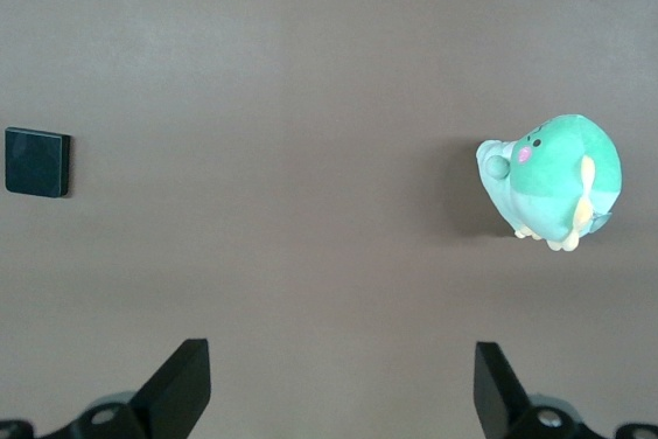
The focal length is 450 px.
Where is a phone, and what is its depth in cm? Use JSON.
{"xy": [39, 162], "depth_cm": 57.5}
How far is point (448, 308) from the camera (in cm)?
62.4
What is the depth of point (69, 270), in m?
0.618
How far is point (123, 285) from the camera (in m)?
0.622
